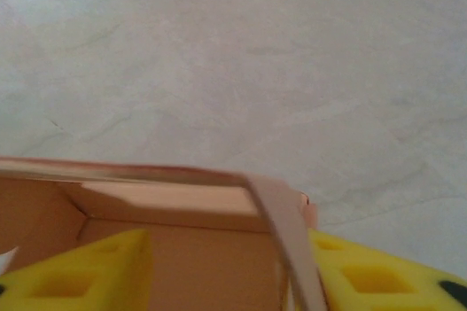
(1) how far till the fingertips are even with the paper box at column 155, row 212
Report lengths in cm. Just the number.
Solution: 7.8
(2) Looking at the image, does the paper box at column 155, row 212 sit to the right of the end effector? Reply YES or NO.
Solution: NO
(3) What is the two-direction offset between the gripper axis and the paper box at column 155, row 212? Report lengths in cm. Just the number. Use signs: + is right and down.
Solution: -3.3, 5.8
